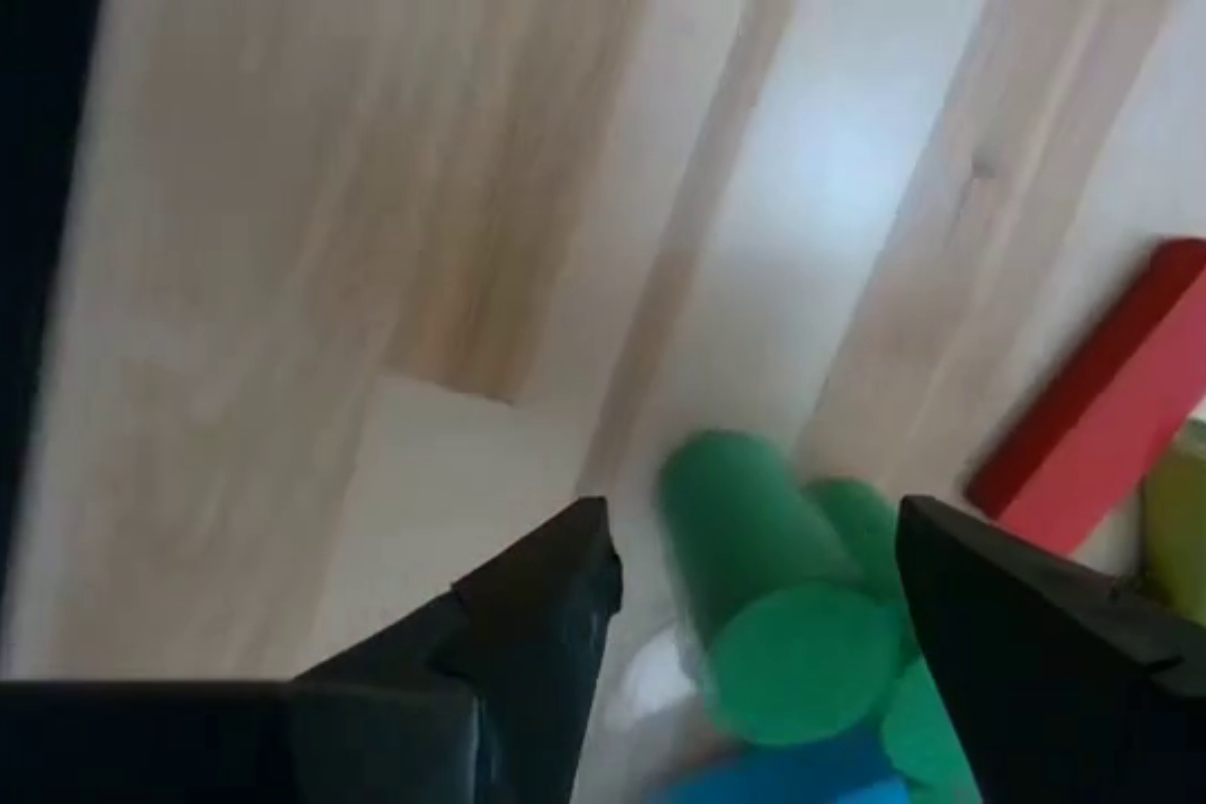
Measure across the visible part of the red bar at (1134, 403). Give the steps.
Physical size: about 2.7 cm
Edge pixels: (1074, 354), (1173, 434)
Size in the image = sqrt((1173 - 1074)^2 + (434 - 354)^2) = 127 px
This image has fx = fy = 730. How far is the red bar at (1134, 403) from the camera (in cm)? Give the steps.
Distance from the camera = focal length * physical size / size in the image = 730 * 2.7 / 127 = 15.5 cm
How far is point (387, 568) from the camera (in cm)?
15.1
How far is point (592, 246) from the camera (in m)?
0.138
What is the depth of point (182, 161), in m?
0.121
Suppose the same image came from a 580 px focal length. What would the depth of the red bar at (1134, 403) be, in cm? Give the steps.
Distance from the camera = focal length * physical size / size in the image = 580 * 2.7 / 127 = 12.3 cm
